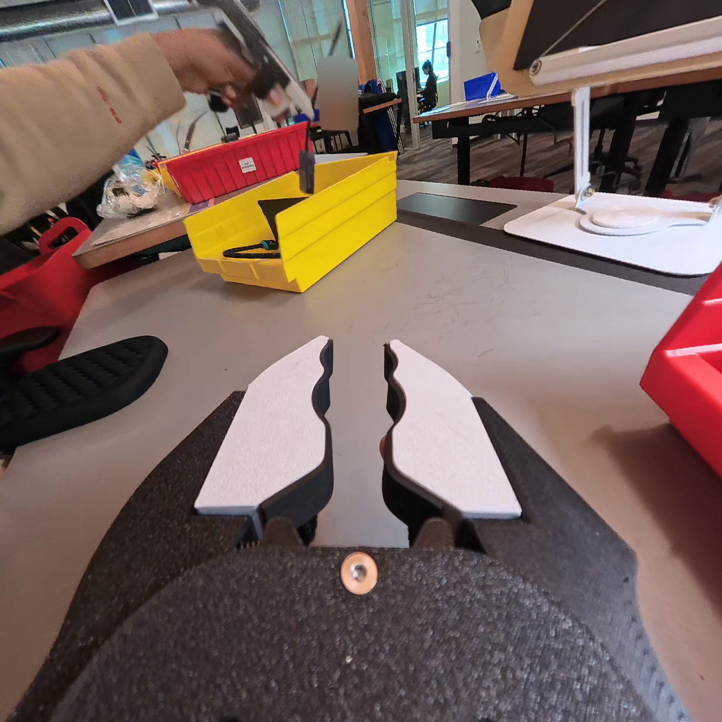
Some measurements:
Q1. Out of point (129, 633) and point (72, 515), which is closer in?
A1. point (129, 633)

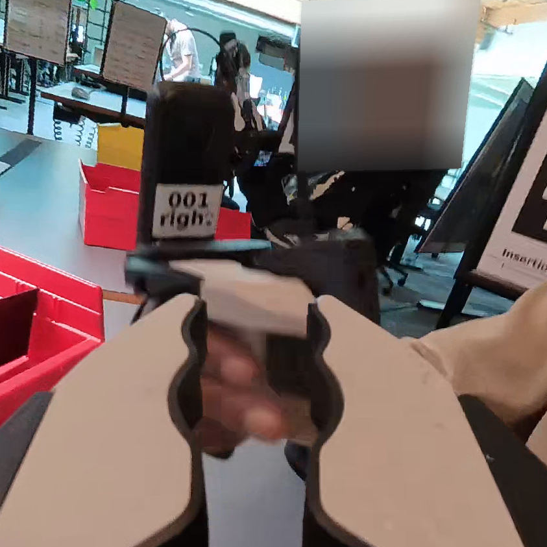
Q2. Out of point (348, 413) and point (303, 261), which is closer in?
A2. point (348, 413)

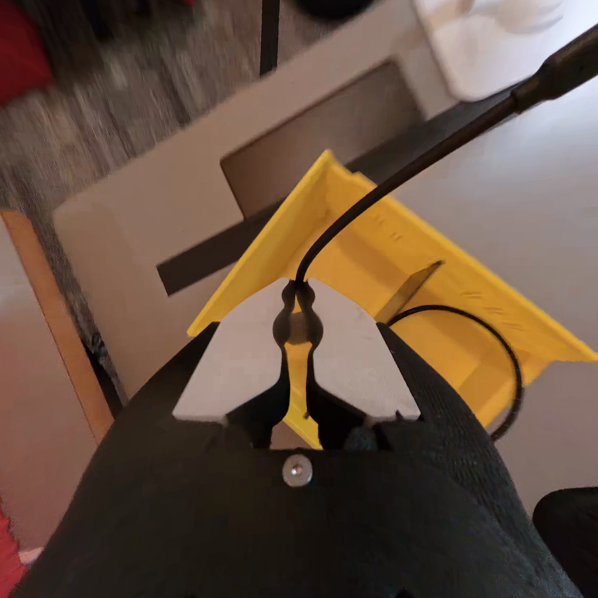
Q3. Out of point (389, 171) and point (316, 429), which is closer in?
A3. point (316, 429)

